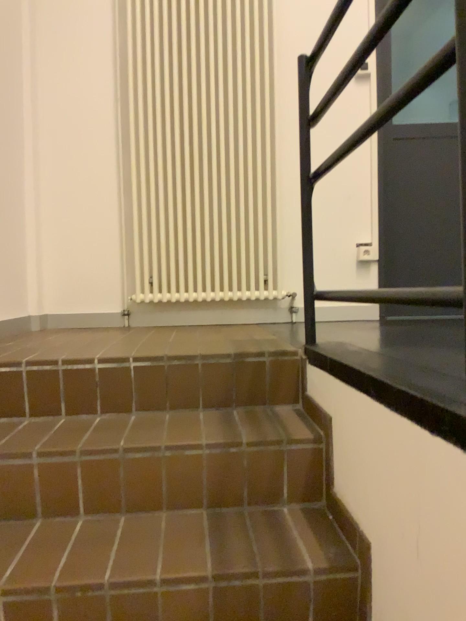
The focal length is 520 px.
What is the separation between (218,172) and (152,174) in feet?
1.12

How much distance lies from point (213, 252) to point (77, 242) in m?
0.74

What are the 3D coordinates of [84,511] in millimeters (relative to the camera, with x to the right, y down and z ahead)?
(-373, 528, 1306)

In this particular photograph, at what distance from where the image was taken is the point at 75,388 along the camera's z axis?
1.57 metres

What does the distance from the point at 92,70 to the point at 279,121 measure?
1.03m

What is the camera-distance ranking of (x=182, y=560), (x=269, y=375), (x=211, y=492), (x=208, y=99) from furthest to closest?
(x=208, y=99), (x=269, y=375), (x=211, y=492), (x=182, y=560)

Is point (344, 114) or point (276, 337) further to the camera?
point (344, 114)

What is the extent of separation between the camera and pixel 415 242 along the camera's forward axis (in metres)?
2.78

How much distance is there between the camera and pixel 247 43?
8.61ft

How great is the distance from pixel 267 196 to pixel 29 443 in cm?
179

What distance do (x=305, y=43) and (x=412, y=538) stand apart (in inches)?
98.7

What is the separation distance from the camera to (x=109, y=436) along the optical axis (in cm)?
136

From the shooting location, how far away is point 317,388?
4.90ft

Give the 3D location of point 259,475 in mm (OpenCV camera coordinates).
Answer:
(73, 450, 1350)

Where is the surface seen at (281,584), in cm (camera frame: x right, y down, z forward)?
(10, 58, 106)

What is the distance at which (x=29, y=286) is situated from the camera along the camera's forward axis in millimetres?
2457

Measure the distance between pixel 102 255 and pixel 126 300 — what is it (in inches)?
11.0

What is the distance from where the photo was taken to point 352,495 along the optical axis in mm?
1152

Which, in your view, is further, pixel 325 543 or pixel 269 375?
pixel 269 375

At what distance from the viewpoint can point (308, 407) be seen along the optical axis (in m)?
1.56

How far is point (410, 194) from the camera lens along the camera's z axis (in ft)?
9.12

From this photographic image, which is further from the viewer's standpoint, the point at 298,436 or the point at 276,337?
the point at 276,337

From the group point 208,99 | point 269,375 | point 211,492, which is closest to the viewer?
point 211,492
